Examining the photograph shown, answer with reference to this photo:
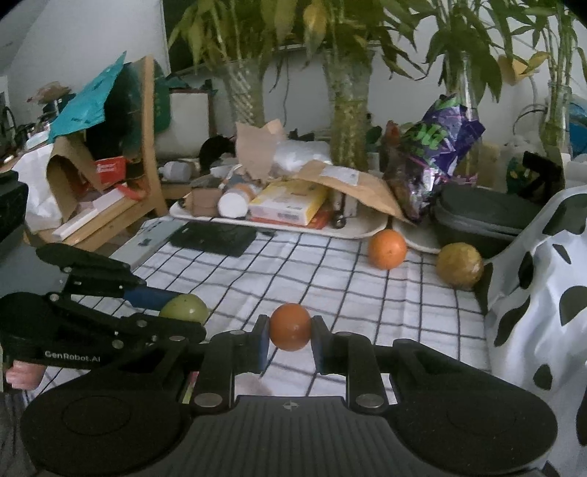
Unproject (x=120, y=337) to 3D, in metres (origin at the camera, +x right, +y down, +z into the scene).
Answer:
(-0.099, 0.048, 0.134)

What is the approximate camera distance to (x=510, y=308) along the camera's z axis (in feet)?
0.713

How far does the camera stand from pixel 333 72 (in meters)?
0.406

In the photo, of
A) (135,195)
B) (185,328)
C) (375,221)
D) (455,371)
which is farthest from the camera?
(135,195)

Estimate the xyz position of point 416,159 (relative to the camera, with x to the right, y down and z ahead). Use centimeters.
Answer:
(19.5, -14.8, 37.2)

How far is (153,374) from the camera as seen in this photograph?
0.064 meters

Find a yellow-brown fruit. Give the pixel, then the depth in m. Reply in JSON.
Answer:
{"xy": [459, 266], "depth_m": 0.285}

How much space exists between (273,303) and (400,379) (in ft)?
0.841

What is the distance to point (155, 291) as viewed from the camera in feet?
0.635

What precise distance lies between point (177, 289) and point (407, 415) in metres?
0.354

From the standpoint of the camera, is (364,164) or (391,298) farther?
(364,164)

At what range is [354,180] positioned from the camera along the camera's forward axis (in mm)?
419

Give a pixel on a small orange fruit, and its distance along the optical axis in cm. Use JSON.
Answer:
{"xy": [289, 331], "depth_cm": 13.0}

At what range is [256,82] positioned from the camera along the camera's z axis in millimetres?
507

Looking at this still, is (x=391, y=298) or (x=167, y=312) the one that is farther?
(x=391, y=298)

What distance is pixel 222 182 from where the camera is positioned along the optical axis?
0.513 m

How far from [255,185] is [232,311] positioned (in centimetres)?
28.3

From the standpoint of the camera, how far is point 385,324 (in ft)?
0.907
